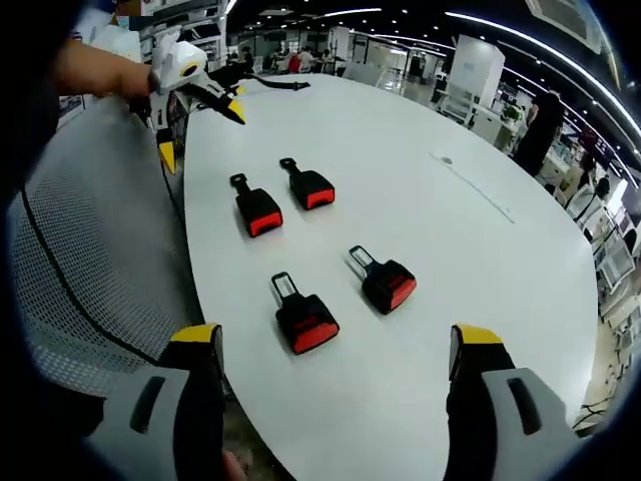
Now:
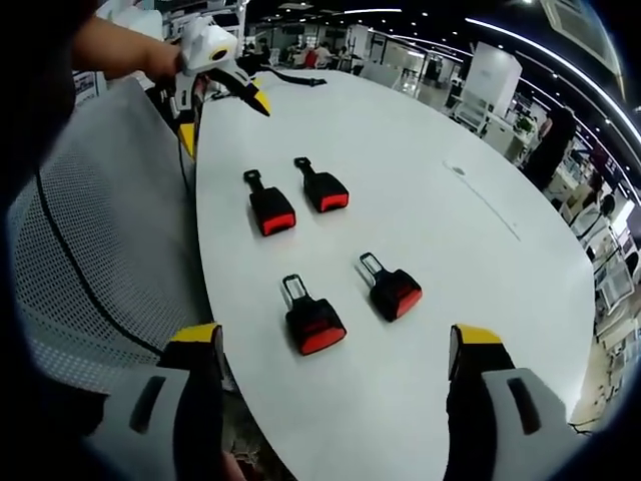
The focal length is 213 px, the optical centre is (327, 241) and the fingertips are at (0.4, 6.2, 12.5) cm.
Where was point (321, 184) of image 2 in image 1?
[306, 182]
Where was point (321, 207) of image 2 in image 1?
[307, 205]
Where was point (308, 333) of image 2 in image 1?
[299, 331]
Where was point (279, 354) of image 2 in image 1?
[272, 353]
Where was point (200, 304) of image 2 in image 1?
[191, 309]
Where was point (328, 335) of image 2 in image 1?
[320, 331]
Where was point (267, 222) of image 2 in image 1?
[254, 223]
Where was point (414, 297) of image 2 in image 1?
[407, 287]
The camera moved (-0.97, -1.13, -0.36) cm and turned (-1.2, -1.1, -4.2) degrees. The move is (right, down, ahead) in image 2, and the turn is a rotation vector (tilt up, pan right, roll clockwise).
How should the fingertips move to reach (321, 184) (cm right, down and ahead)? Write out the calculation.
Match in image 1: (306, 182)
Lens distortion: small
Without the rotation = (306, 182) rotated by (1.2, 1.1, 4.2) degrees = (315, 176)
Parallax in y = 176 − 184 = -8 px, too small to triangulate
Depth by eye ≈ 32.2 cm
Right of the camera = (x − centre x) × depth / focal length = (321 − 327) × 32.2 / 213 = -0.9 cm
Down from the camera = (y − centre y) × depth / focal length = (184 − 241) × 32.2 / 213 = -8.6 cm
Offset = (right, down, depth) − fingertips = (-0.9, -8.6, 32.2) − (0.4, 6.2, 12.5) = (-1.3, -14.8, 19.7) cm
If I closed now, would that point be between the fingertips? no
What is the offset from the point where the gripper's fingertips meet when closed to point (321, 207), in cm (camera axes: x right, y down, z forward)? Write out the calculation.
Match in image 1: (307, 205)
Lens distortion: small
Without the rotation = (307, 205) rotated by (1.2, 1.1, 4.2) degrees = (314, 199)
Parallax in y = 199 − 207 = -8 px, too small to triangulate
Depth by eye ≈ 31.5 cm
Right of the camera = (x − centre x) × depth / focal length = (321 − 327) × 31.5 / 213 = -0.9 cm
Down from the camera = (y − centre y) × depth / focal length = (207 − 241) × 31.5 / 213 = -5.0 cm
Offset = (right, down, depth) − fingertips = (-0.9, -5.0, 31.5) − (0.4, 6.2, 12.5) = (-1.3, -11.2, 19.0) cm
If I closed now, would that point be between the fingertips? no
